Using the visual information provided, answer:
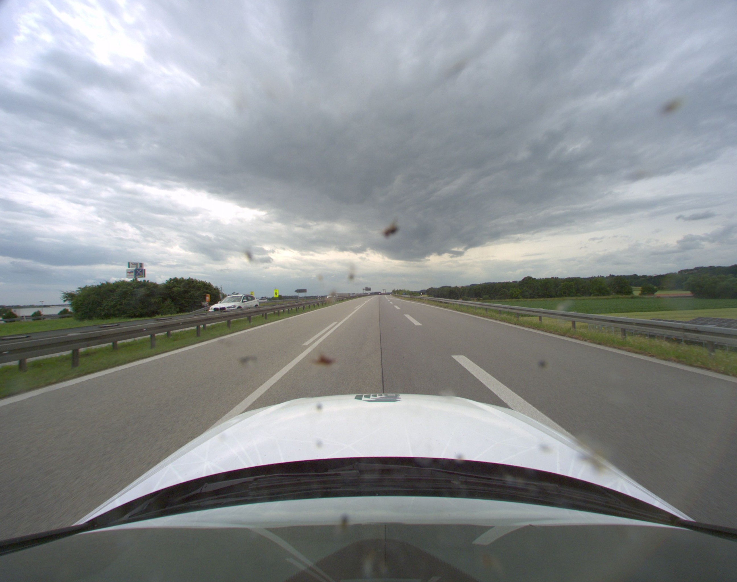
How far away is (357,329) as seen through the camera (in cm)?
1112

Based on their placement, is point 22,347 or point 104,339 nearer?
point 22,347

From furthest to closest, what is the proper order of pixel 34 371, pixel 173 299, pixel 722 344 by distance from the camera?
pixel 173 299
pixel 722 344
pixel 34 371

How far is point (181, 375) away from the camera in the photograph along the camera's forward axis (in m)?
5.16

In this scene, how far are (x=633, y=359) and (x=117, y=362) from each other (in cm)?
1118

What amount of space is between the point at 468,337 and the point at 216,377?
7.07 metres

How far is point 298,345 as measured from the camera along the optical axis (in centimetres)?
793

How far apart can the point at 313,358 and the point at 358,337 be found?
3.05 m

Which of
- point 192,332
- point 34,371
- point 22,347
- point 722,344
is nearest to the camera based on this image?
point 22,347

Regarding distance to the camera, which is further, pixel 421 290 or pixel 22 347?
pixel 421 290

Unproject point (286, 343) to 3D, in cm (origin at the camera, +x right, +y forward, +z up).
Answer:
(-265, 835, -160)

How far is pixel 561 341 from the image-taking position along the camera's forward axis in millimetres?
7974

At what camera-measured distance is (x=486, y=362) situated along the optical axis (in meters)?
5.77

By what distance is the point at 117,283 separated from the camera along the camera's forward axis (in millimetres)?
40020

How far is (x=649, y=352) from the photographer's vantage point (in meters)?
6.27

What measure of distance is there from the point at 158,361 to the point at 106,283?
144ft

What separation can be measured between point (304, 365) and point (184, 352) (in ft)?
12.2

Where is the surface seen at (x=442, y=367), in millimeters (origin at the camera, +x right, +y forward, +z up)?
(1375, 5535, -1543)

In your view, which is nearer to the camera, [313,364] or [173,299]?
[313,364]

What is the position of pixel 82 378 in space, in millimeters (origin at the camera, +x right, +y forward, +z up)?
(-5359, 5074, -1619)

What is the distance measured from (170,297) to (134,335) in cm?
4321

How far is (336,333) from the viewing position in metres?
10.2

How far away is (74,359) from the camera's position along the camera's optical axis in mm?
6784
